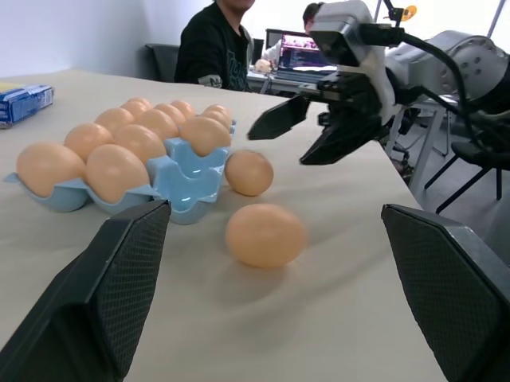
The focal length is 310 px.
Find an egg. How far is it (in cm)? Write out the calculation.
Location: (46, 163)
Endpoints: (36, 143), (58, 182)
Span in the image = √((58 − 36)² + (182 − 143)²) = 45 px
Real span ≈ 3.2 cm
Depth = focal length × real span ÷ span in the image = 310 × 3.2 ÷ 45 = 22.0 cm
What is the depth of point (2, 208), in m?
0.231
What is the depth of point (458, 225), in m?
0.074
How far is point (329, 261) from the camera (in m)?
0.209
